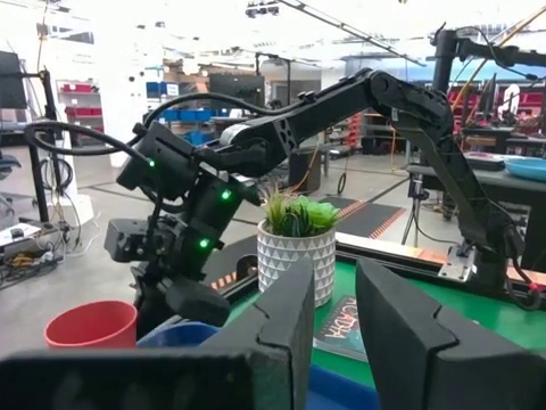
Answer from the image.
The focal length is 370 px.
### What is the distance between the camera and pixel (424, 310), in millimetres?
70 millimetres, roughly.

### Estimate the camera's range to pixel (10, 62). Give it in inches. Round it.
The camera is 122 inches from pixel (10, 62).

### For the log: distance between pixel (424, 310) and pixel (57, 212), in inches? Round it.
Looks like 163 inches.

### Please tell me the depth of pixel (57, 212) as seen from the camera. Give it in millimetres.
Somewhere near 3650 millimetres.

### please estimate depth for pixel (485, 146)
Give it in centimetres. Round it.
About 199 centimetres.

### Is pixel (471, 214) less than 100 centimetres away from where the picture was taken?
Yes

